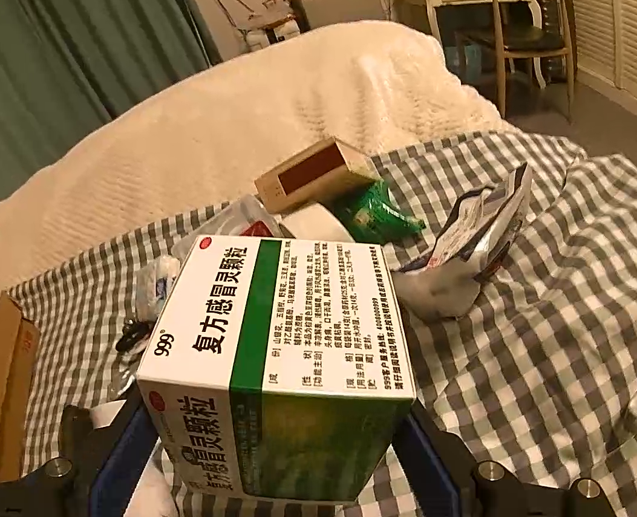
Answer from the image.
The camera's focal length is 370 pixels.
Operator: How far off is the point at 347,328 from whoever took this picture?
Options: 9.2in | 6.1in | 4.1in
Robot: 4.1in
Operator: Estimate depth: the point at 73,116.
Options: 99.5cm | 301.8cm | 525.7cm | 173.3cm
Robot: 173.3cm
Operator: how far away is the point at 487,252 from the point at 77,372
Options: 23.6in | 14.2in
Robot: 14.2in
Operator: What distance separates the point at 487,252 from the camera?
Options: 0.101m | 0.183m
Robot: 0.183m
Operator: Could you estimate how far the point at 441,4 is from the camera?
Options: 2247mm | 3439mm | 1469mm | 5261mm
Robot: 1469mm
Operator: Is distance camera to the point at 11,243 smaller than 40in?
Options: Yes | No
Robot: Yes
